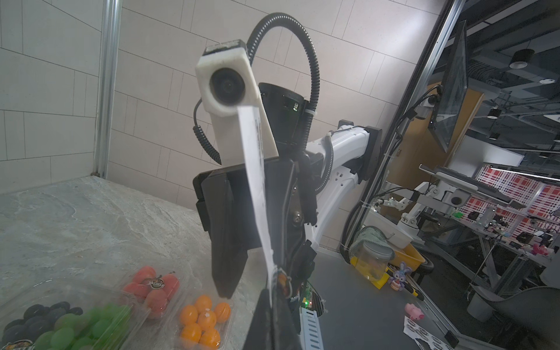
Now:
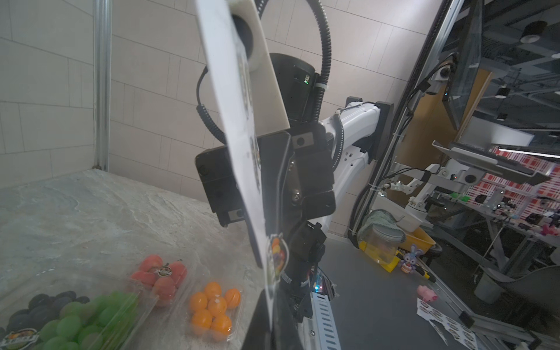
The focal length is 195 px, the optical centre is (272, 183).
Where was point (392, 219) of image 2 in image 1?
[382, 236]
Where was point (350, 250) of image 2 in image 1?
[341, 266]
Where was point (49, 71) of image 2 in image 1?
[55, 82]
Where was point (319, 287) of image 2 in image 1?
[309, 302]
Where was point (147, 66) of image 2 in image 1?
[150, 80]
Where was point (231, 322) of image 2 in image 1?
[220, 337]
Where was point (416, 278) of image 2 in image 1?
[404, 295]
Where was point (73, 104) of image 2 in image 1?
[76, 113]
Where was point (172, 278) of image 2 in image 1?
[164, 291]
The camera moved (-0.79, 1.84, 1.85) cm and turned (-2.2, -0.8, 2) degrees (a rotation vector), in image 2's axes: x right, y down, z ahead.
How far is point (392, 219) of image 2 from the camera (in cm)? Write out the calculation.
Match in image 1: (382, 236)
Lens distortion: small
With the camera's turn undone = (382, 236) rotated by (2.2, 0.8, -2) degrees = (386, 225)
Disparity in x = 386 - 392 = -6 px, too small to triangulate
Depth by eye: about 64.0 cm
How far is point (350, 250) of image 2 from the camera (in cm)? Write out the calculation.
Match in image 1: (341, 266)
Lens distortion: small
With the camera's turn undone = (341, 266) rotated by (2.2, 0.8, -2) degrees = (346, 255)
Disparity in y = 255 - 250 = 5 px, too small to triangulate
Depth by eye: about 65.9 cm
